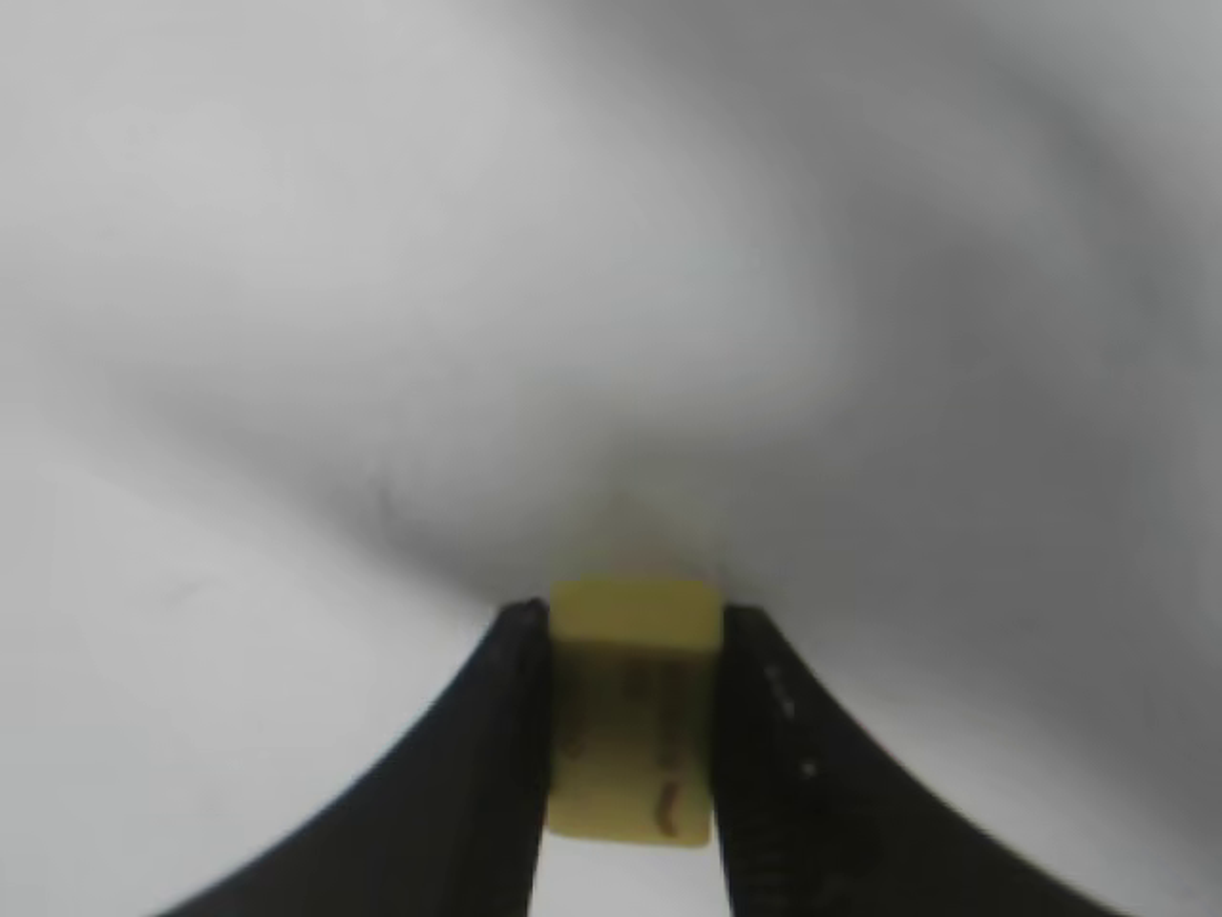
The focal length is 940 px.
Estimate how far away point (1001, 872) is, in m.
0.066
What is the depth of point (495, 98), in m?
0.104
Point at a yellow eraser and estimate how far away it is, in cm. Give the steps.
Position in the image: (632, 709)
Opposite edges: (632, 842), (637, 577)
Span in pixels = sqrt((637 - 632)**2 + (842 - 577)**2) = 265 px
True span ~ 3.3 cm
Distance from the camera = focal length * true span / span in pixels = 940 * 3.3 / 265 = 11.7 cm
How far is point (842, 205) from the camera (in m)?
0.108
